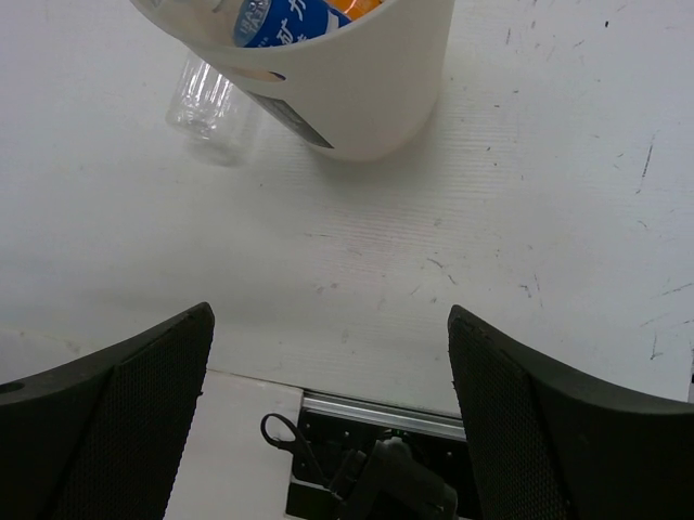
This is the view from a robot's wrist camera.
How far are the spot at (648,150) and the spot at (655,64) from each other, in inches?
About 3.1 in apart.
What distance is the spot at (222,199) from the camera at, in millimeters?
About 459 mm from the camera.
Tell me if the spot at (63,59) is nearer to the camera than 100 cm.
Yes
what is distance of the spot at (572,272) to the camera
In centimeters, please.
Around 38.9 cm.
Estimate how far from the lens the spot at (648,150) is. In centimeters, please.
It's roughly 38.0 cm from the lens.
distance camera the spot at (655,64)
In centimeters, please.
Looks like 38.1 cm.
